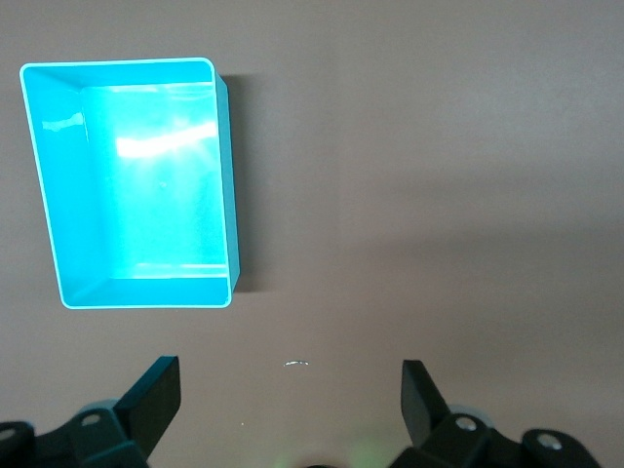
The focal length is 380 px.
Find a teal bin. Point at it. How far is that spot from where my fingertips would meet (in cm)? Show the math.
Where the fingertips would meet: pixel (291, 381), depth ≈ 16.4 cm
Teal bin: pixel (131, 136), depth ≈ 57.0 cm
Forward = object depth − fingertip depth = 57.0 − 16.4 = 40.6 cm
Right of the fingertips ≈ -26.9 cm
Down from the fingertips ≈ -21.7 cm
Total distance = √(forward² + right² + down²) = √(40.6² + (-26.9)² + (-21.7)²) = 53.3 cm
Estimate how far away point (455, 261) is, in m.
0.605
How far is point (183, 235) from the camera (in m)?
0.605
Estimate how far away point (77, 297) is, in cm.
54.4
